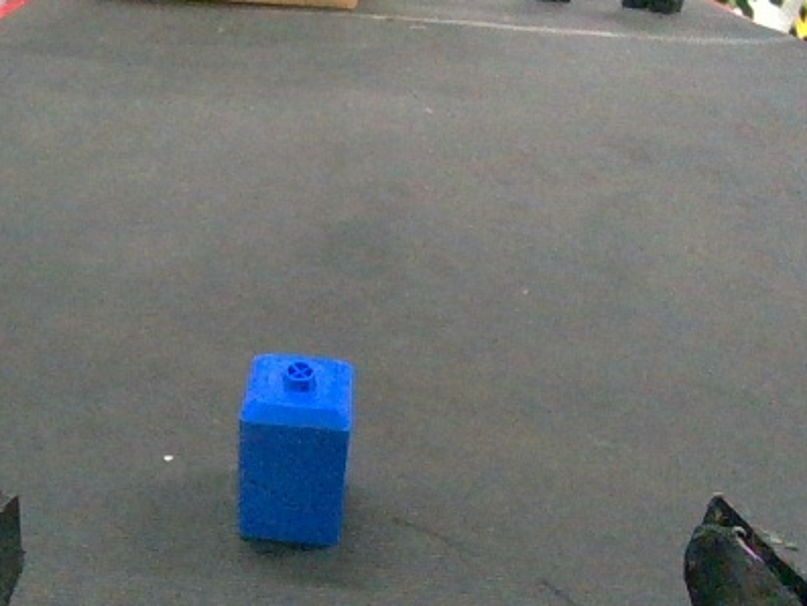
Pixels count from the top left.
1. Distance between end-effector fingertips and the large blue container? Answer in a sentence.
It's 22.6 cm.
